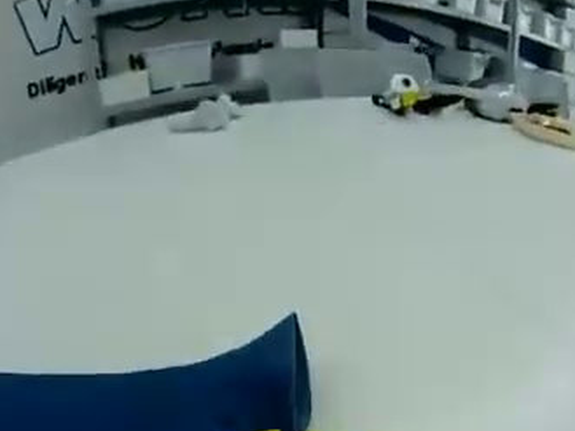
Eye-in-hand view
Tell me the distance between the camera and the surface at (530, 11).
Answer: 244.2 centimetres
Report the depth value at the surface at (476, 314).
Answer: 21.4 centimetres
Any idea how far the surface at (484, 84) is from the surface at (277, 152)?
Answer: 64.9 centimetres
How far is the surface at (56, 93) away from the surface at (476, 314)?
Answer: 263.6 centimetres
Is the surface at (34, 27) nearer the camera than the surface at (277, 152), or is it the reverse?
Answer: the surface at (277, 152)
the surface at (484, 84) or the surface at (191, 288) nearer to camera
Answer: the surface at (191, 288)
